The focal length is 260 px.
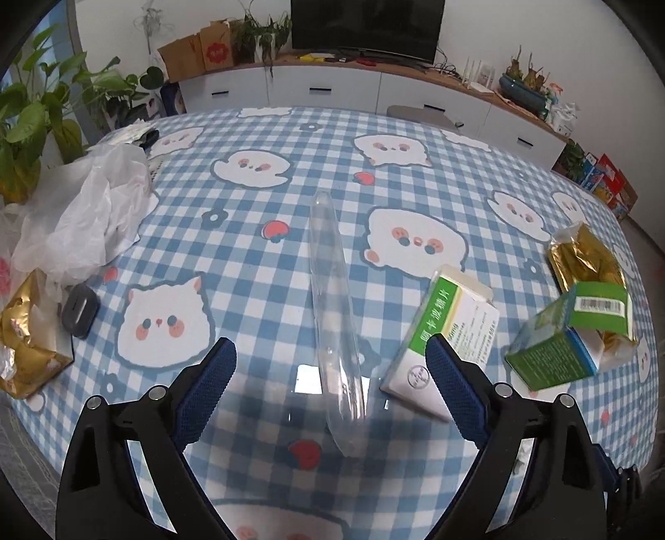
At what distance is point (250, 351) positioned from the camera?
0.171m

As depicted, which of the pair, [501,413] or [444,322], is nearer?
[501,413]

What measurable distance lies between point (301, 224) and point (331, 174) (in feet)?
0.260

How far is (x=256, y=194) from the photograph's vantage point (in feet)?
0.818

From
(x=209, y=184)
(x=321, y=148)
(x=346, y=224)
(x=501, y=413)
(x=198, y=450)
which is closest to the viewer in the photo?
(x=501, y=413)

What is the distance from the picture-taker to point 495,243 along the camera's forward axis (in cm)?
22.9

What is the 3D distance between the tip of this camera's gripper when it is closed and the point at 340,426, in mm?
69

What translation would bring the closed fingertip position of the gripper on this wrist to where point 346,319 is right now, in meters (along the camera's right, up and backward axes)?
(0.012, 0.001, -0.055)

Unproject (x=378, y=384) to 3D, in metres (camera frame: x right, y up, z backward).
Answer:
(0.033, -0.077, -0.162)

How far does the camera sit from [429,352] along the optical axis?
10.6 cm

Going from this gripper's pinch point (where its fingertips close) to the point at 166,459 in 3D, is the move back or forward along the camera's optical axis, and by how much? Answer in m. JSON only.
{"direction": "back", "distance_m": 0.091}

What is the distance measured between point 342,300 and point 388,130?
0.910 feet

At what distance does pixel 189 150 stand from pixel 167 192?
0.090 m

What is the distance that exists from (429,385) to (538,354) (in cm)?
9.0

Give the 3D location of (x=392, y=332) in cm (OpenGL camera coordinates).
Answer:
(4.6, -4.4, -18.2)

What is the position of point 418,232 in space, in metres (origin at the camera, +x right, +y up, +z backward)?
(0.083, 0.038, -0.230)

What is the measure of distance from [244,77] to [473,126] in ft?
3.958

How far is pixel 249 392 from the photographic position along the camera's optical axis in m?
0.156

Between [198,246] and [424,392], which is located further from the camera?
[198,246]

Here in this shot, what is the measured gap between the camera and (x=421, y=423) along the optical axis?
0.147 meters

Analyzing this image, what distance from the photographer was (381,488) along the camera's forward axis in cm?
12.3

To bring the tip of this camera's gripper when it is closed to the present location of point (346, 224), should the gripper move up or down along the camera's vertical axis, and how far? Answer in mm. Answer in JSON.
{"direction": "up", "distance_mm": 79}

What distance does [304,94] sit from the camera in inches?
41.50

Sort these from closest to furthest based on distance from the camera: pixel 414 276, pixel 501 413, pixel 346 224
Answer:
pixel 501 413
pixel 414 276
pixel 346 224

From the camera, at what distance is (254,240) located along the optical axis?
8.65 inches

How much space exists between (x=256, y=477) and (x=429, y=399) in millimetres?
126

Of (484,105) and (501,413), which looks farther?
(484,105)
